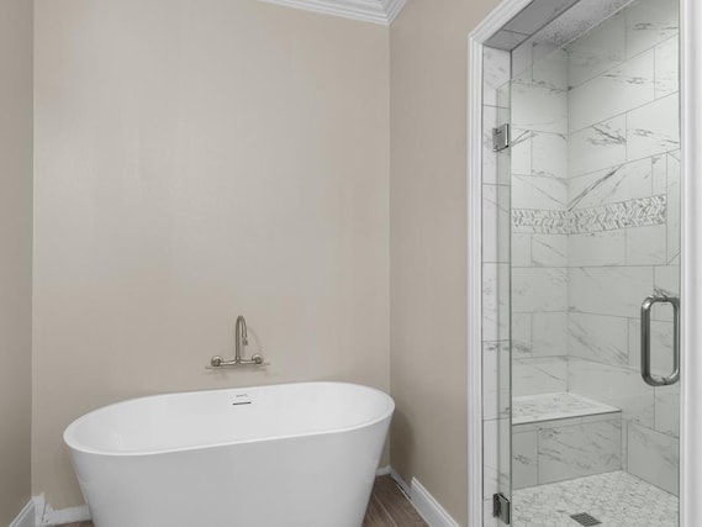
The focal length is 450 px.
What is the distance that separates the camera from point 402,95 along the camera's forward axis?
265cm

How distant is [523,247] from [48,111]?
2.41 meters

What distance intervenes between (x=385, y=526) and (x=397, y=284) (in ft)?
4.14

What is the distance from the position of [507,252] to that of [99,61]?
2286 millimetres

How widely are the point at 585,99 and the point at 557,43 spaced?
336mm

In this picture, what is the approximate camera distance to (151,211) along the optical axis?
2.47 metres

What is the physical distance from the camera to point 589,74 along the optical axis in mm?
1755

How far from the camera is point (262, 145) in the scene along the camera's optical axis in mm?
2640

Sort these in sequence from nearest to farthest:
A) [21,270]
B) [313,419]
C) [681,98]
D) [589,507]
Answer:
[681,98] < [589,507] < [21,270] < [313,419]

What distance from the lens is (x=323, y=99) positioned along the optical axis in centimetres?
275

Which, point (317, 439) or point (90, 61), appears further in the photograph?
point (90, 61)

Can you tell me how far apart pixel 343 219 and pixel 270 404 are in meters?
1.16

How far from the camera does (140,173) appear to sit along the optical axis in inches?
96.7

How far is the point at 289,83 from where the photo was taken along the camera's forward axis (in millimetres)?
2693

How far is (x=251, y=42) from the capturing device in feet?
8.65

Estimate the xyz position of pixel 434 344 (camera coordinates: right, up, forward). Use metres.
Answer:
(0.42, -0.40, 2.24)

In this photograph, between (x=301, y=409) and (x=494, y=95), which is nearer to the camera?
(x=494, y=95)

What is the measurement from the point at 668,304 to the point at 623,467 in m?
0.69

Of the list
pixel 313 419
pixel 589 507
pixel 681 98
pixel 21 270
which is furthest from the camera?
pixel 313 419

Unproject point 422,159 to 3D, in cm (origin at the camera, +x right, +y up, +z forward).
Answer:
(38, 55, 239)

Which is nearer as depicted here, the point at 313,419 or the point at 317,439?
the point at 317,439

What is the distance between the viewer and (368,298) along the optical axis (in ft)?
9.20

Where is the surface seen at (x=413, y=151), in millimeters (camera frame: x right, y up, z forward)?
(346, 618, 2493)
